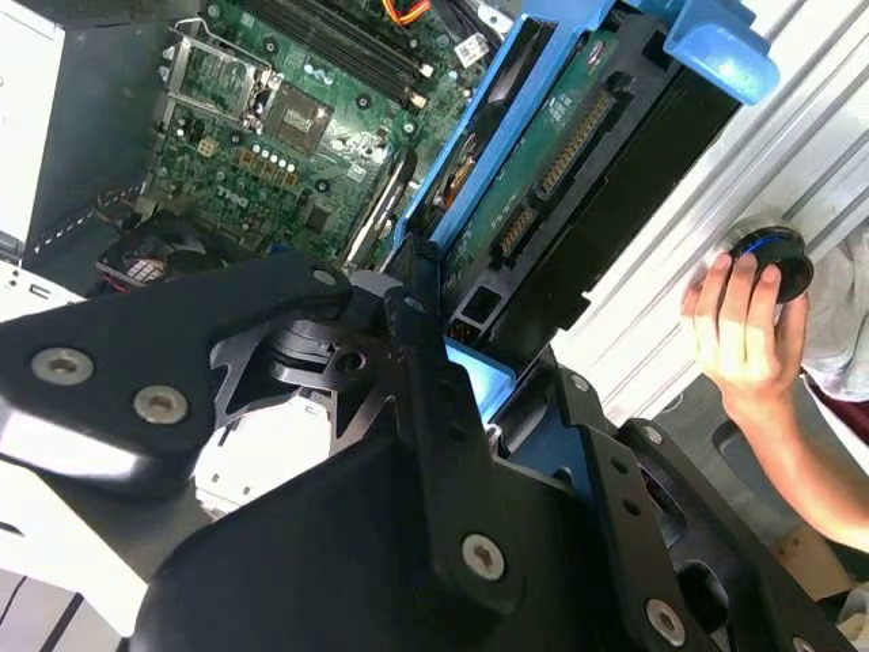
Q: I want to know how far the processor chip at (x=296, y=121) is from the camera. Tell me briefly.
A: Looks like 41.0 cm.
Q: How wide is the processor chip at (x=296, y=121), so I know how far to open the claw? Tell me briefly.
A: Just about 4.0 cm.
